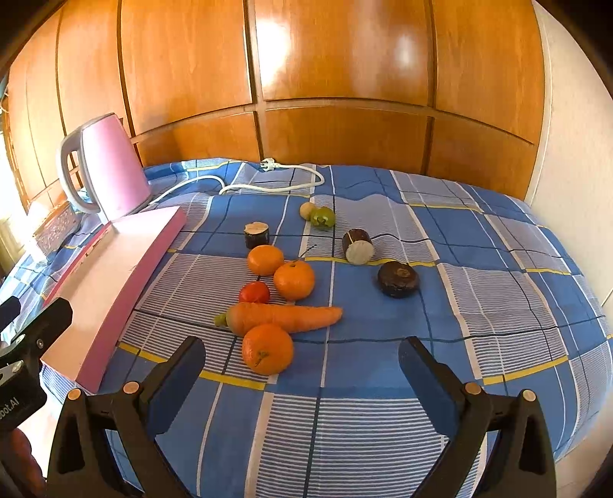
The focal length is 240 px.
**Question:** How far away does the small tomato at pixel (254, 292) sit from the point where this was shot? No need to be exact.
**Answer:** Close to 21 centimeters.

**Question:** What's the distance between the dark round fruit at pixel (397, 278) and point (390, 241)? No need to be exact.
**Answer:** It comes to 9 centimeters.

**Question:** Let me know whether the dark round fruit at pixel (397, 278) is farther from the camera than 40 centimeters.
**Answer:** No

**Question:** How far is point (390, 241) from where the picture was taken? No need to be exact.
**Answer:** It's 29 centimeters away.

